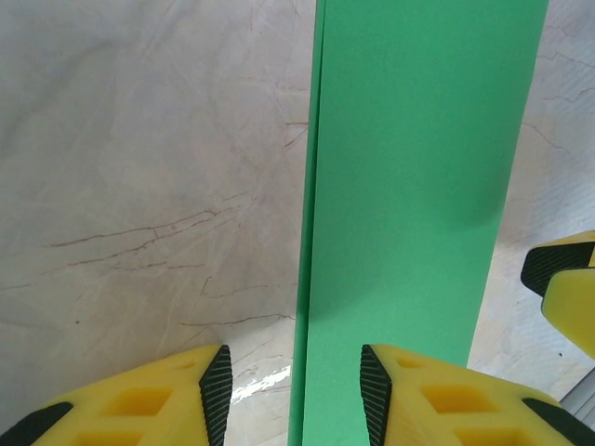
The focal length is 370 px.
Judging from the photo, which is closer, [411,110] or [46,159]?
[46,159]

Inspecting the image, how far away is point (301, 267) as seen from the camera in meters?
0.100

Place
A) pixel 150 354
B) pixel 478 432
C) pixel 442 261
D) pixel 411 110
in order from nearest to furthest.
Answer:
pixel 478 432, pixel 150 354, pixel 411 110, pixel 442 261

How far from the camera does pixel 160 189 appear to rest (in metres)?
0.073

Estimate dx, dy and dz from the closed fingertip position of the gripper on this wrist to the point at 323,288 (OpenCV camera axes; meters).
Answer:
(0.008, -0.016, 0.014)

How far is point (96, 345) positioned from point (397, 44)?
0.337 feet

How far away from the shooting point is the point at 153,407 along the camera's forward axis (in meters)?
0.070

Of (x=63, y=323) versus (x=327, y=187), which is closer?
(x=63, y=323)

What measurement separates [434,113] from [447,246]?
0.052 metres

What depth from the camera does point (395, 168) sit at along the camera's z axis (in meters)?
0.110

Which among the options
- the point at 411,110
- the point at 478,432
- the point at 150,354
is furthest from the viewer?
the point at 411,110

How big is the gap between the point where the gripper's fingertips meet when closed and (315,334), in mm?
19

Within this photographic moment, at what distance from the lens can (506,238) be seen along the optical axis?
0.166 meters

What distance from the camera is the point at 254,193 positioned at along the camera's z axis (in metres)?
0.085

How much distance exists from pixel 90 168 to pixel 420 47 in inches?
3.57

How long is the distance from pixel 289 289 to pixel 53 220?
0.058 meters

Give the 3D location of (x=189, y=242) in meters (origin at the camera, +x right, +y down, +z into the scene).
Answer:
(-0.022, 0.004, 0.079)

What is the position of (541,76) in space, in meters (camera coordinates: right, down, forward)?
(0.099, -0.059, 0.144)

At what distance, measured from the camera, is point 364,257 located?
113 mm

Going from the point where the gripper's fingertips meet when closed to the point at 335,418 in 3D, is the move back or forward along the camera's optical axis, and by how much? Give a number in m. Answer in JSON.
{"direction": "forward", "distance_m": 0.036}

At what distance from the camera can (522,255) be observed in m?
0.182

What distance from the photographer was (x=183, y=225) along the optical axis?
0.078 meters

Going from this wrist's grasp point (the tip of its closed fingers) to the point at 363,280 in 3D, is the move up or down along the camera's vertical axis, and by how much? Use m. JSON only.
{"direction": "up", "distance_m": 0.017}

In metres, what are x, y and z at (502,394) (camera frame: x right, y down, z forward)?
(0.037, 0.030, 0.063)

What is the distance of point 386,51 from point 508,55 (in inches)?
2.42

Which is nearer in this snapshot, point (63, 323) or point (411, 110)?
point (63, 323)
